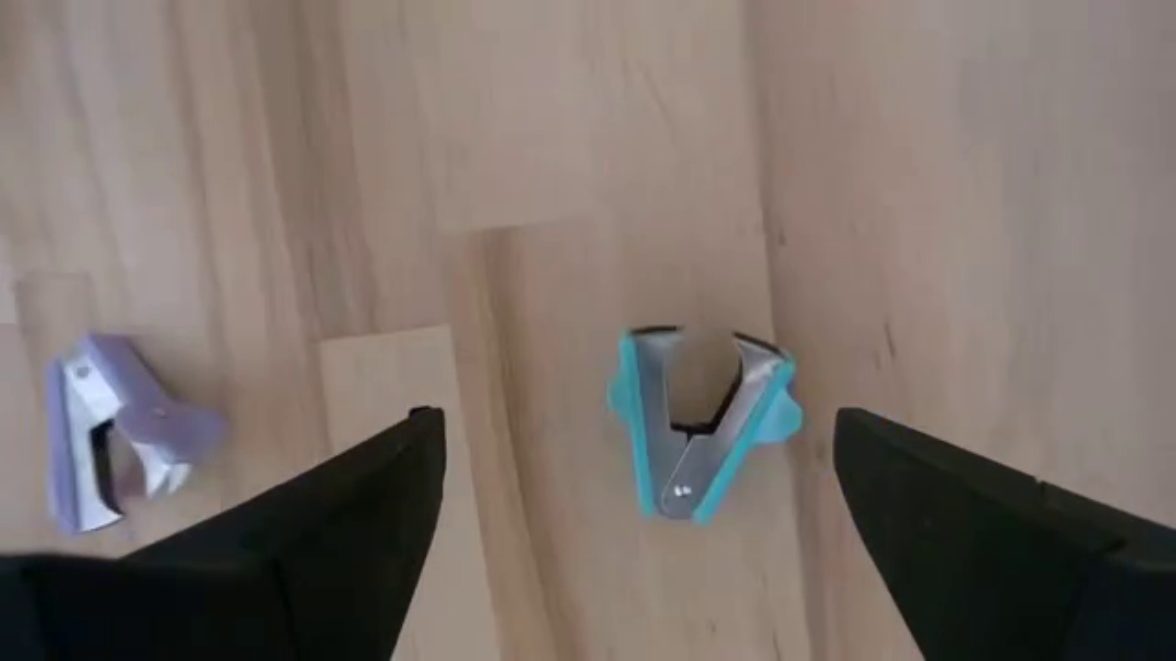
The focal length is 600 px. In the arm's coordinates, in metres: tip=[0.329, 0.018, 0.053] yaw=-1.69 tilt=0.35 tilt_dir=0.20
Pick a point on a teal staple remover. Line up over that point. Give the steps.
Teal staple remover: pixel (688, 474)
Where the gripper would land: (653, 406)
Gap right in the picture: about 0.009 m
Gap up in the picture: about -0.018 m
Picture right, in the arm's axes = (cos(yaw), sin(yaw)) = (cos(-1.69), sin(-1.69)) = (-0.119, -0.993)
Picture up, in the arm's axes = (-sin(yaw), cos(yaw)) = (0.993, -0.119)
Move = gap right * picture right + gap up * picture up = 0.009 * (-0.119, -0.993) + (-0.018) * (0.993, -0.119) = (-0.019, -0.007) m
Goal = tip + move = (0.329, 0.018) + (-0.019, -0.007) = (0.310, 0.011) m
Length of the move = sqrt((-0.019)^2 + (-0.007)^2) = 0.02025 m
Lined up before the move (within 0.02 m)? 0.02025 >= 0.02, so no
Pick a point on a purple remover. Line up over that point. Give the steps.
Purple remover: pixel (155, 423)
Where the gripper would land: (653, 406)
Gap right in the picture: about -0.142 m
Gap up in the picture: about -0.006 m
Picture right, in the arm's axes = (cos(yaw), sin(yaw)) = (cos(-1.69), sin(-1.69)) = (-0.119, -0.993)
Picture up, in the arm's axes = (-sin(yaw), cos(yaw)) = (0.993, -0.119)
Move = gap right * picture right + gap up * picture up = -0.142 * (-0.119, -0.993) + (-0.006) * (0.993, -0.119) = (0.011, 0.142) m
Goal = tip + move = (0.329, 0.018) + (0.011, 0.142) = (0.340, 0.160) m
Length of the move = sqrt(0.011^2 + 0.142^2) = 0.142 m
Lined up before the move (within 0.02 m)? 0.142 >= 0.02, so no
